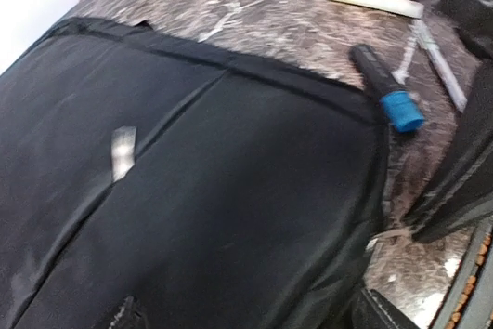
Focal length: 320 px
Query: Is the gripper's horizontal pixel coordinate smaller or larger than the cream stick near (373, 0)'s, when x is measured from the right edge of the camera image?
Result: Larger
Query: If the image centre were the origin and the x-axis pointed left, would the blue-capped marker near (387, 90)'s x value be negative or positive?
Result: Negative
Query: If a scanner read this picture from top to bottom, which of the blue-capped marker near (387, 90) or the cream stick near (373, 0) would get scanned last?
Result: The blue-capped marker
